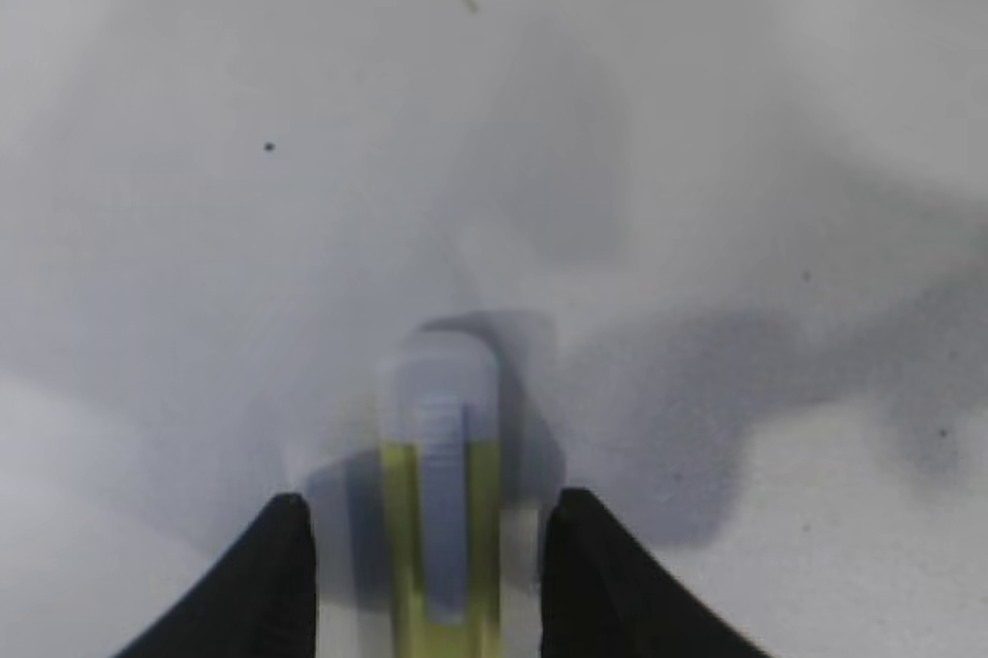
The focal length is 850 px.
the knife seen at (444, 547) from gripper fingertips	10 millimetres
